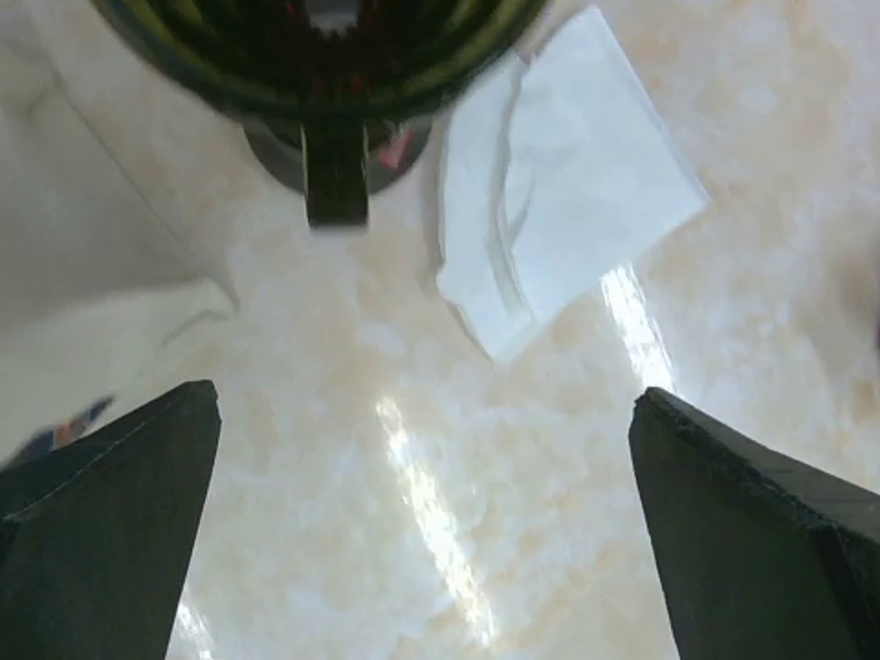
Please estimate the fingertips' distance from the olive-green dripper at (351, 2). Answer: 0.130m
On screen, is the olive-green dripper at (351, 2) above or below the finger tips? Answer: above
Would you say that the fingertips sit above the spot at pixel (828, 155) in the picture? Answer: no
